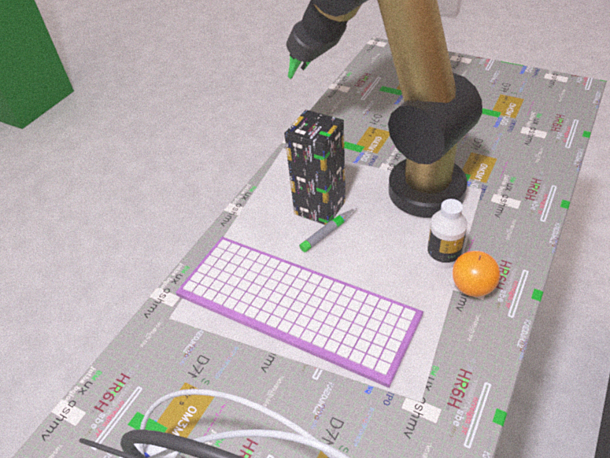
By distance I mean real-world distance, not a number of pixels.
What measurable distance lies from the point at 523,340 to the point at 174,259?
1.486 m

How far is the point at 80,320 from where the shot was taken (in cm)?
187.8

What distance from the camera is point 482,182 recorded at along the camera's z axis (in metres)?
1.005

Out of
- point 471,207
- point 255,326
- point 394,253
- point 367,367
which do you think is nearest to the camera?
point 367,367

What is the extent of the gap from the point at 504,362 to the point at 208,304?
435mm

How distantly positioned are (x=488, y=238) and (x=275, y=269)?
35.6cm

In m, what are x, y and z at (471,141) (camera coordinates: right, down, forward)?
(0.328, -0.173, 1.088)

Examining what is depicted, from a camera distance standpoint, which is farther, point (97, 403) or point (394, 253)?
point (394, 253)

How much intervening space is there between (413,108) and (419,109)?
11 millimetres

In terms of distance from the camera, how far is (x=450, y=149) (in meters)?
0.882

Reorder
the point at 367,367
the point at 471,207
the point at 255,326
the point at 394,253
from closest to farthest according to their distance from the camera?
the point at 367,367
the point at 255,326
the point at 394,253
the point at 471,207

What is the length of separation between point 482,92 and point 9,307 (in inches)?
66.86

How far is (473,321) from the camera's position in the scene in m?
0.807

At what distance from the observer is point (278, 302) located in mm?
831

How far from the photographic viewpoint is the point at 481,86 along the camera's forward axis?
1.214m

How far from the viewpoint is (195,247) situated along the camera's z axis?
94.7 cm

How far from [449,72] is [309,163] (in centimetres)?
24.6

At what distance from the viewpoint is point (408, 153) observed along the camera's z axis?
0.883 m

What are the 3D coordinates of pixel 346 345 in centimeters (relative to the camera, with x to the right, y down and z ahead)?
(5.8, 16.3, 77.5)

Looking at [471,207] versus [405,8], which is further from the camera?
[471,207]

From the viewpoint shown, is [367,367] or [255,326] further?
[255,326]

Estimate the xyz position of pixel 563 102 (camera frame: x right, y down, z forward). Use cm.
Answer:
(53.8, -26.3, 115.2)

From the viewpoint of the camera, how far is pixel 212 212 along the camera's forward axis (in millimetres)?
2191
